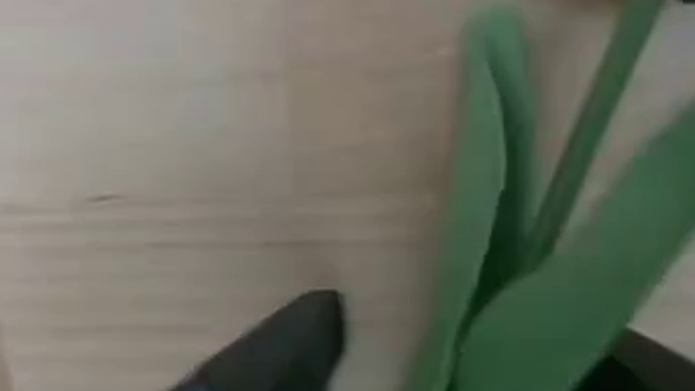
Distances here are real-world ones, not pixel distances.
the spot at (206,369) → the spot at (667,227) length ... 6.6 cm
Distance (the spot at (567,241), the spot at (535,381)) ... 2.0 cm
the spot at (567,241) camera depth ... 9.3 cm
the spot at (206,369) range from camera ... 7.5 cm
